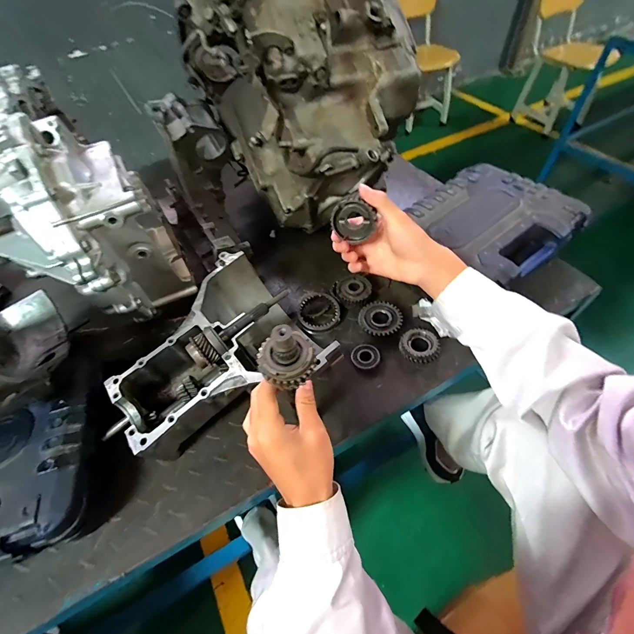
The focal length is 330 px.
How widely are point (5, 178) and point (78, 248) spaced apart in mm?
121

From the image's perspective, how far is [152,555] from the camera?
44.6 centimetres

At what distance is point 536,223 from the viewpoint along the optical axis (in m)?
0.639

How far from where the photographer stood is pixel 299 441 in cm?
32.5

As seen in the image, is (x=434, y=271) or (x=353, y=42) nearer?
(x=434, y=271)

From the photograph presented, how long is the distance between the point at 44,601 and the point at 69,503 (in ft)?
0.407

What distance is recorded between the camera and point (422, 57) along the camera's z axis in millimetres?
2220

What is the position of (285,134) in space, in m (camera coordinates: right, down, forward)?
(-0.055, -0.321, 0.583)

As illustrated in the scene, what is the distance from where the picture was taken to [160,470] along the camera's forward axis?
19.90 inches

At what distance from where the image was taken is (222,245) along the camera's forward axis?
2.103 ft

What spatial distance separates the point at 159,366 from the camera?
536 millimetres

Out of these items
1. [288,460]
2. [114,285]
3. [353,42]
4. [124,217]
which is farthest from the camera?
[353,42]

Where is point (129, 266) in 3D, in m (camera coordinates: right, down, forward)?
(-0.303, -0.081, 0.534)

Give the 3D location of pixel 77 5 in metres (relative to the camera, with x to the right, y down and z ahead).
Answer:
(-1.155, -1.503, 1.596)

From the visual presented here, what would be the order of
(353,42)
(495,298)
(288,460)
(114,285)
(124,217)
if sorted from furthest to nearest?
(353,42) > (114,285) > (124,217) > (495,298) > (288,460)

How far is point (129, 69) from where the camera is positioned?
1.827 meters

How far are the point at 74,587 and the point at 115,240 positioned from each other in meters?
0.467

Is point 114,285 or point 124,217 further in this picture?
point 114,285

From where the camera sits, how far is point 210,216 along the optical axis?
0.672 m

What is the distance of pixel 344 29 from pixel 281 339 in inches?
22.08

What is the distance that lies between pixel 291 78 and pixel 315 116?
0.069 m

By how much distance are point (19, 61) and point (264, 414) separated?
2.300 m

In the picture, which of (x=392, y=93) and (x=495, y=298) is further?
(x=392, y=93)
